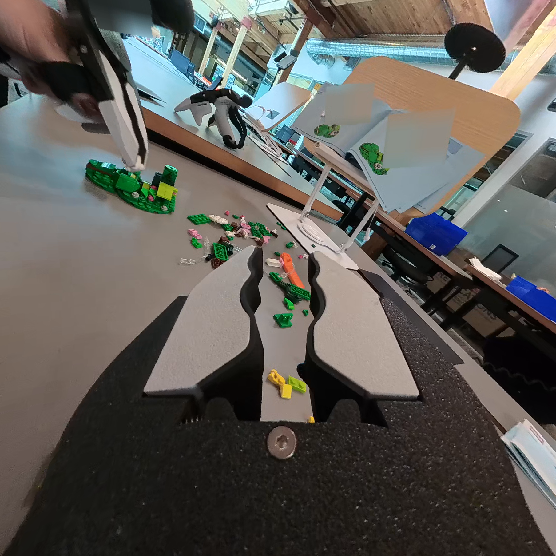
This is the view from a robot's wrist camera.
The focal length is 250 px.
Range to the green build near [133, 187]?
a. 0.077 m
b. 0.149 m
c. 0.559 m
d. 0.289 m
d
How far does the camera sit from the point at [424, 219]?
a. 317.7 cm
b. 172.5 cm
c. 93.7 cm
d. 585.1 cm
b
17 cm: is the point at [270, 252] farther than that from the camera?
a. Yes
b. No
a
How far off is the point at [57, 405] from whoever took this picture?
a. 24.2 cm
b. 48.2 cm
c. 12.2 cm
c
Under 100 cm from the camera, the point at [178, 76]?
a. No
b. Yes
a
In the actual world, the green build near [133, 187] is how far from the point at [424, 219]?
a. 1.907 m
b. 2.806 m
a
